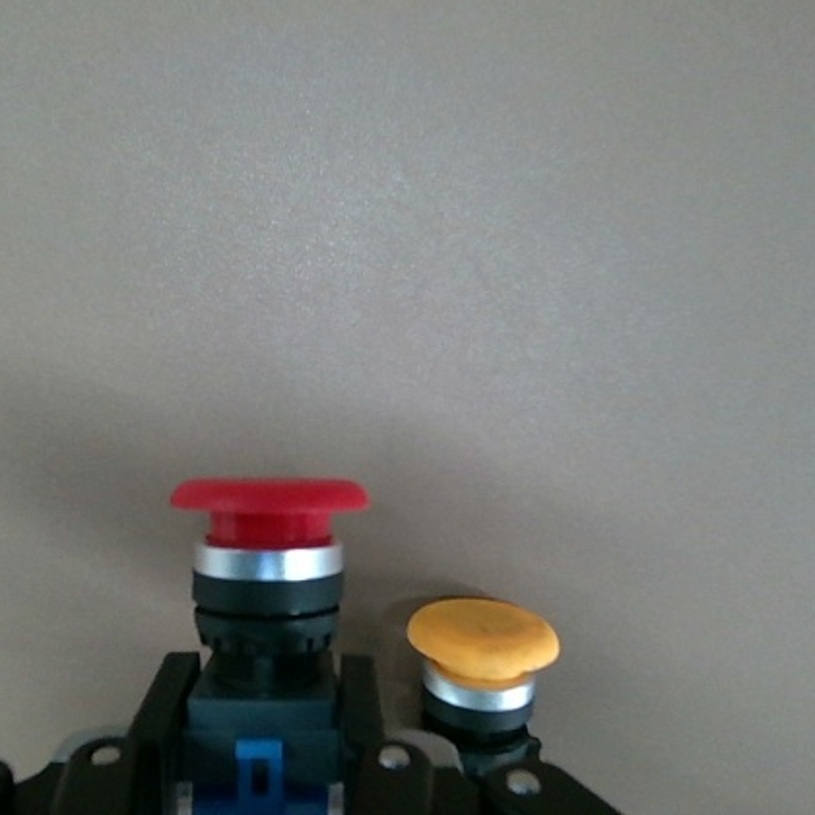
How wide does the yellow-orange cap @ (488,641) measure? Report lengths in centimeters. Around 3.7 cm
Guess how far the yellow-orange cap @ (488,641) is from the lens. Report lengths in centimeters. Around 18.9 cm
